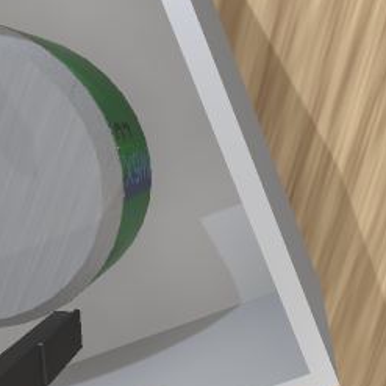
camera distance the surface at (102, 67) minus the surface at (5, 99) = 3.0 centimeters.
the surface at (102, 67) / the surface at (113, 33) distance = 1.1 centimeters.
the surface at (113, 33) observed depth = 15.8 centimeters.
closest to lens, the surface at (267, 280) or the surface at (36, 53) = The surface at (36, 53).
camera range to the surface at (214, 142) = 15.7 centimeters.
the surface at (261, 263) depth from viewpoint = 16.1 centimeters.
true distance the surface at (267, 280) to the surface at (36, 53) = 9.7 centimeters.
